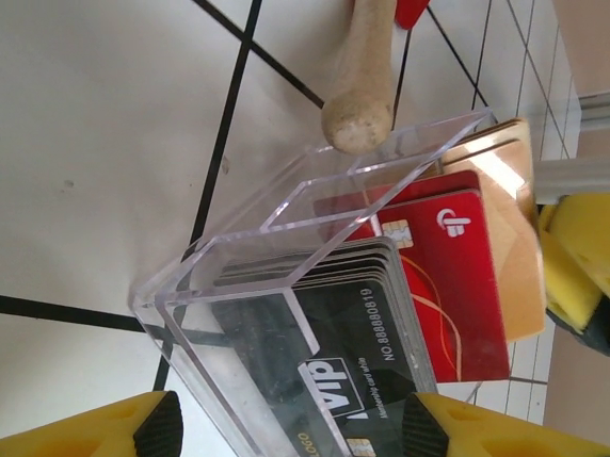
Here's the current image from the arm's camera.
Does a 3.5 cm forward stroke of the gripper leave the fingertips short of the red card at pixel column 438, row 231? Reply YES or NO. YES.
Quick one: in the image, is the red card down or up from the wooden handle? Down.
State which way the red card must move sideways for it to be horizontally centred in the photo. Left.
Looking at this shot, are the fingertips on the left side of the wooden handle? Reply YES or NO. YES.
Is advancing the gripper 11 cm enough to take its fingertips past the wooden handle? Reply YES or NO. YES.
